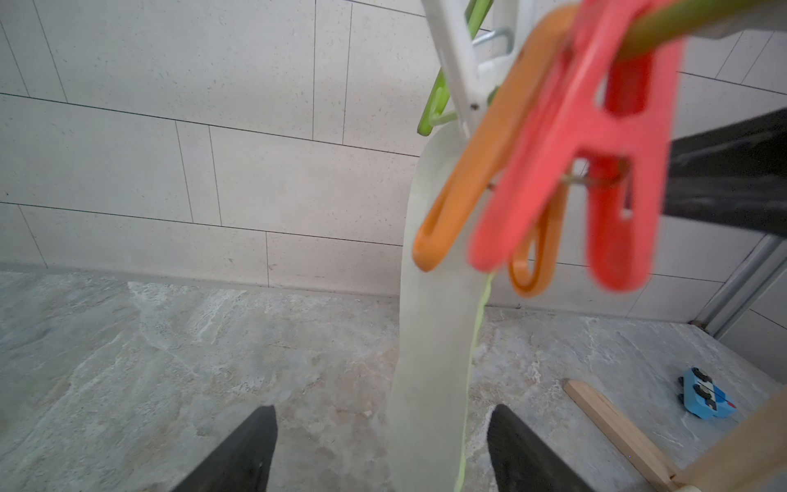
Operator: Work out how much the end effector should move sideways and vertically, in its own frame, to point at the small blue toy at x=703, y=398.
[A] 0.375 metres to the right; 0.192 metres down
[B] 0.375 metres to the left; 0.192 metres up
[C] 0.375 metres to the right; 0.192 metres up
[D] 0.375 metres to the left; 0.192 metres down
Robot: A
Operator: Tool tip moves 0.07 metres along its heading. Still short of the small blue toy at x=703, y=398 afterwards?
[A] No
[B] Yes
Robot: B
